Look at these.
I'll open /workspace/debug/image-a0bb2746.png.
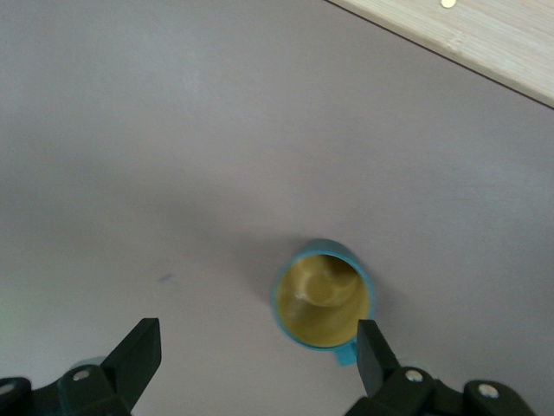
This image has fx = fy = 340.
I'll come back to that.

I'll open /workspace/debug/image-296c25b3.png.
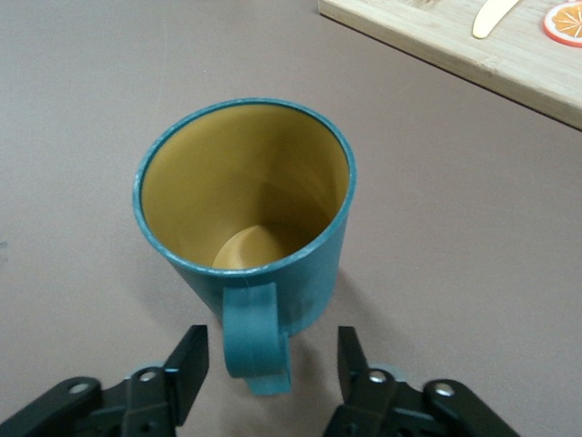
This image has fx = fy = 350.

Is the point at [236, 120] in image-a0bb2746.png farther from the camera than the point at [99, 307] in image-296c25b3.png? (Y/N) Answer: Y
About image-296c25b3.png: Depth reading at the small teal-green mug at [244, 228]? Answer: approx. 18.8 cm
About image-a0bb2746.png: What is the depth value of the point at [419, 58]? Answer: approx. 33.9 cm
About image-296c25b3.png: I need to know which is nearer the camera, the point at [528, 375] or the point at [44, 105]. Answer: the point at [528, 375]
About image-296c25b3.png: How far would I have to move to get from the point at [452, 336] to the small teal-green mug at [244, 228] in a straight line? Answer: approx. 12.3 cm
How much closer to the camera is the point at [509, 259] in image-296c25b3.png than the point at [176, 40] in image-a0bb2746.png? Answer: 17.6 cm
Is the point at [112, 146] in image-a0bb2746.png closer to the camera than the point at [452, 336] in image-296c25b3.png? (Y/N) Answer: N
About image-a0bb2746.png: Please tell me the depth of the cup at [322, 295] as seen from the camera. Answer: approx. 36.0 cm
